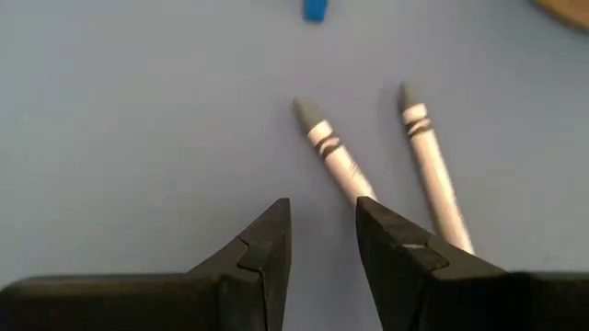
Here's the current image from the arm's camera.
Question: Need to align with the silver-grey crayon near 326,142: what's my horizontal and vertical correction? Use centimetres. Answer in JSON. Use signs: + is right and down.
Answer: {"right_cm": 0.2, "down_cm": -2.2}

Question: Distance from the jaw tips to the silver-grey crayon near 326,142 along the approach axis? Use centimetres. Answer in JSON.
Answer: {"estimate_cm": 1.9}

